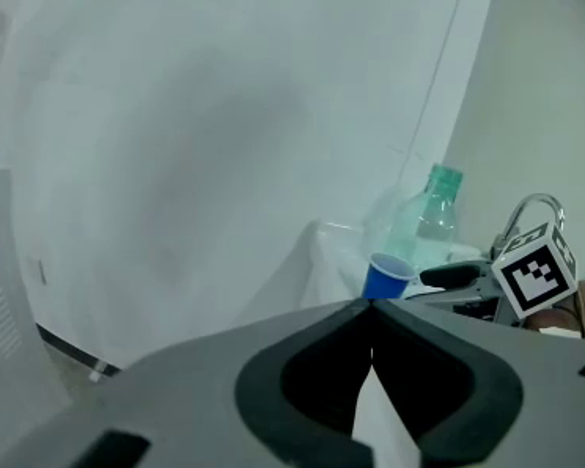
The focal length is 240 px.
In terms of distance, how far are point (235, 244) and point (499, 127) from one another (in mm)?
876

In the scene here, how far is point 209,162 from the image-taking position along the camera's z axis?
503 mm

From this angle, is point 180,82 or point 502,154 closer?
point 180,82

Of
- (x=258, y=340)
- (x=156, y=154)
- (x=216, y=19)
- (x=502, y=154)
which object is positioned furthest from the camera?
(x=502, y=154)

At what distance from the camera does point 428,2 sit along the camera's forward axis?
1.031 feet

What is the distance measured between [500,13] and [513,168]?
0.585 m

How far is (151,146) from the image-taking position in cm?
49.9

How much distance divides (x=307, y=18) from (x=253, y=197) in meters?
0.399

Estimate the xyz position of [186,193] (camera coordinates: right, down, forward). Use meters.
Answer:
(-0.237, -0.081, 0.533)

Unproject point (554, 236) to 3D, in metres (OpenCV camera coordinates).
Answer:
(0.244, 0.017, 0.142)

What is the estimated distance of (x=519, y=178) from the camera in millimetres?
591

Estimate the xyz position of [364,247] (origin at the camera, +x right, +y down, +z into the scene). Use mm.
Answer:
(153, 33, 509)

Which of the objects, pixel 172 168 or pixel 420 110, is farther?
pixel 172 168

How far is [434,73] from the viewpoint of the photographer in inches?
15.11

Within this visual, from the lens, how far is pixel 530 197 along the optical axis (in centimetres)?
41.2

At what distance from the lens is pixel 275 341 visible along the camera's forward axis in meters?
0.082

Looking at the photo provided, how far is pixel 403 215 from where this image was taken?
41.7 cm

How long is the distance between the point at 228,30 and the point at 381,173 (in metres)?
0.455

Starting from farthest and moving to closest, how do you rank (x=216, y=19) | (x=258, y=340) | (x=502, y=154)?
(x=502, y=154)
(x=216, y=19)
(x=258, y=340)

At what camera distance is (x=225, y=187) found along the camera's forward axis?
521mm

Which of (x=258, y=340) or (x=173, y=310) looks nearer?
(x=258, y=340)

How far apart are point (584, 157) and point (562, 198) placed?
0.264 metres

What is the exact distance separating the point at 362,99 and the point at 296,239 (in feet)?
1.132
